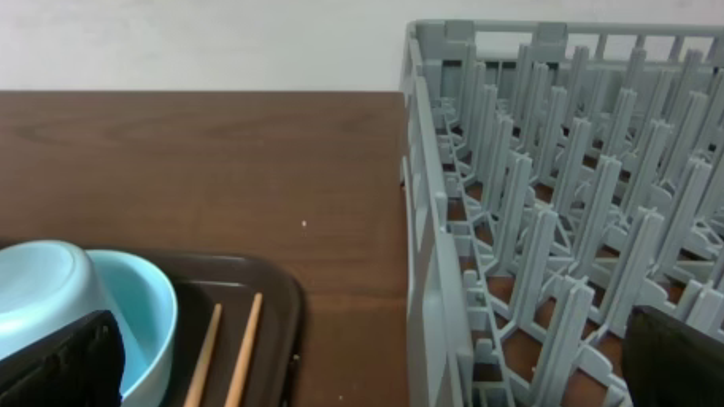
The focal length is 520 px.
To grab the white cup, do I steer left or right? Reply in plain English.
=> Compared with the jaws, the white cup is off to the left.
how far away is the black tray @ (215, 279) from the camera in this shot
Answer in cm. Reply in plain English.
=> Looking through the camera, the black tray is about 33.9 cm away.
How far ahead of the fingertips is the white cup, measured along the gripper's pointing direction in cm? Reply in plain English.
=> Along the gripper's pointing direction, the white cup lies ahead of the fingertips by 10.1 cm.
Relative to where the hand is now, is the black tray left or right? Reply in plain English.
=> Compared with the jaws, the black tray is off to the left.
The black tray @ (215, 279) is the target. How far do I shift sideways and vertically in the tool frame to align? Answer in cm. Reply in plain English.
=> To center the black tray @ (215, 279) on the tool axis, the gripper moves 9.7 cm left and 13.8 cm down.
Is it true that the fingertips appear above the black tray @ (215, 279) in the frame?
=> No.
